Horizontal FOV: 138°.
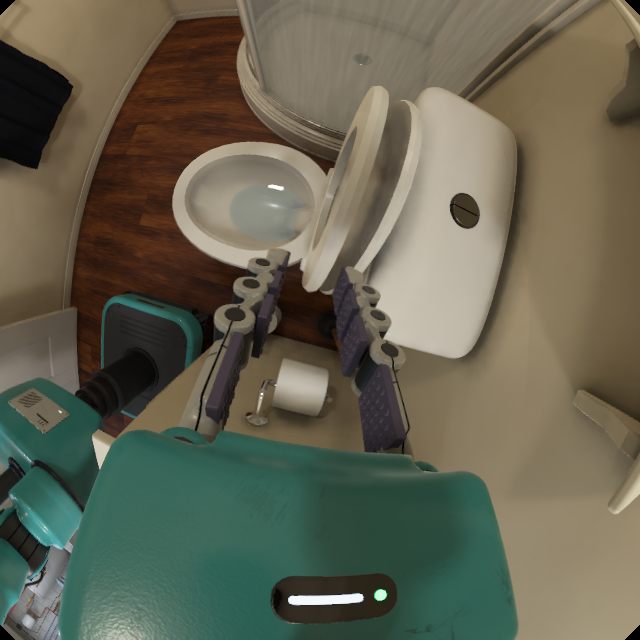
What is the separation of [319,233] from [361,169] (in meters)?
0.35

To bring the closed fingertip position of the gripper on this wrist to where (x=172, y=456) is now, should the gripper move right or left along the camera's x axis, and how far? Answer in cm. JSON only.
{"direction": "left", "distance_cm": 1.9}

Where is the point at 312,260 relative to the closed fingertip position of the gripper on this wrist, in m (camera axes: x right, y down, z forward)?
(-0.007, -0.073, 0.251)

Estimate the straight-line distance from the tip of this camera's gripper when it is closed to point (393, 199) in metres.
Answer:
0.15

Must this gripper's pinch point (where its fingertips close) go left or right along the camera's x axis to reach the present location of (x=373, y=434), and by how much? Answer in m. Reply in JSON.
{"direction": "right", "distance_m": 0.023}

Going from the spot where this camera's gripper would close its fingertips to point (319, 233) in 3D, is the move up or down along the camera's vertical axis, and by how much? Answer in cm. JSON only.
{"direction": "up", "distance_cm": 16.9}

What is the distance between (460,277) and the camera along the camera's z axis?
312 mm

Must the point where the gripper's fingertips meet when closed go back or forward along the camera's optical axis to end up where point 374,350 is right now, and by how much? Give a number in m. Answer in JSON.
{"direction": "back", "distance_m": 0.050}

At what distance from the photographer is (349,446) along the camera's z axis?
50.6 centimetres

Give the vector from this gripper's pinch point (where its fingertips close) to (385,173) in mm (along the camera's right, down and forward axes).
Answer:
(78, -147, 113)

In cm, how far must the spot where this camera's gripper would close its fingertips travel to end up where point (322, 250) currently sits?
14.5

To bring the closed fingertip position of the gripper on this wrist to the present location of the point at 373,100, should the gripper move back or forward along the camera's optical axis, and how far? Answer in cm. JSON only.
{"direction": "forward", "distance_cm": 5.4}

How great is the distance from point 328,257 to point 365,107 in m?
0.20

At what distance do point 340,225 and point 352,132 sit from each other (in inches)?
9.53

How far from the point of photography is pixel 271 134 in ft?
3.19

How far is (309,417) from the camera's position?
58.0 cm

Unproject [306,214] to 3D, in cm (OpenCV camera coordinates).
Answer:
(-4.0, -31.5, 75.3)

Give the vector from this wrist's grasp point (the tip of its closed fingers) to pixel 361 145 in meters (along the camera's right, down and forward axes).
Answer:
(0.043, -0.141, 0.056)

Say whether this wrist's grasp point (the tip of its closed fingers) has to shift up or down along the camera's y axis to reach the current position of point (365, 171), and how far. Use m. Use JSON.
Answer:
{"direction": "up", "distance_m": 0.117}

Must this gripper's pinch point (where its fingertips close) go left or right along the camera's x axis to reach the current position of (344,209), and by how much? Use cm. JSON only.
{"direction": "right", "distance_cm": 2.8}
